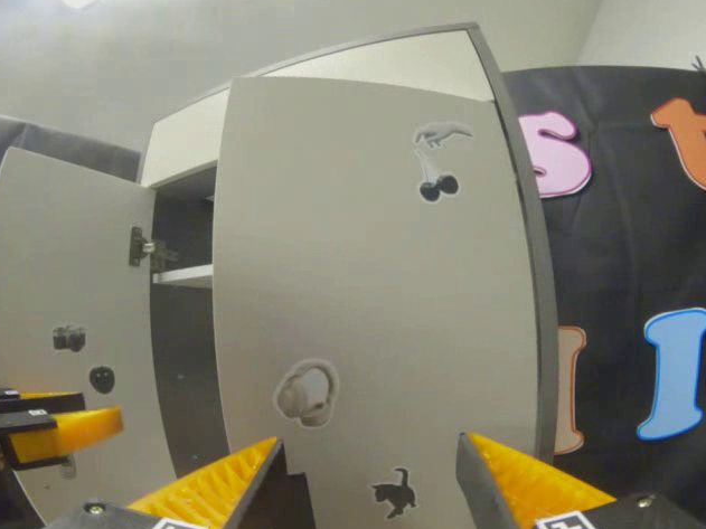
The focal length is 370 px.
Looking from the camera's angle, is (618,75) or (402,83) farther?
(618,75)

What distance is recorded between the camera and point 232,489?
9.4cm

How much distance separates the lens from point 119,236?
0.417m

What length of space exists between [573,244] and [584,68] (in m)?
0.541

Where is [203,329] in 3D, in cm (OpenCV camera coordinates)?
(-25.6, 12.1, 56.5)

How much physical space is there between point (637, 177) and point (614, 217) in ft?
0.383

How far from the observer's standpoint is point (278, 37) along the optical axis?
4.199 ft

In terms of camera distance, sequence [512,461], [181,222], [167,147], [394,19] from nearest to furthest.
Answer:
1. [512,461]
2. [167,147]
3. [181,222]
4. [394,19]

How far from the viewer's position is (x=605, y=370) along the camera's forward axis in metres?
0.530

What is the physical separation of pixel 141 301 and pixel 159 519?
0.454 metres

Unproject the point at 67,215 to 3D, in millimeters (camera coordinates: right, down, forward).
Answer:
(-349, -77, 337)

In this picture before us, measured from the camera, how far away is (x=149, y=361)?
43.4 centimetres

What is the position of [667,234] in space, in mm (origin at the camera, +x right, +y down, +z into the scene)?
(595, -83, 492)

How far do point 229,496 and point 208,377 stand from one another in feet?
1.716

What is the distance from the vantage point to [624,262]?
535 millimetres

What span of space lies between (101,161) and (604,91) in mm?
1262

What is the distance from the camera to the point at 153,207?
48.3cm

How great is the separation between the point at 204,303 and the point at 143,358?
0.172 meters

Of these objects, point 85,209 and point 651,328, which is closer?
point 85,209

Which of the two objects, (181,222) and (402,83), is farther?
(181,222)

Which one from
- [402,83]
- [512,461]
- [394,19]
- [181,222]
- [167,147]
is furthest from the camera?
[394,19]

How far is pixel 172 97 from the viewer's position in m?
0.909

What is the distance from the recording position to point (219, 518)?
7.5cm
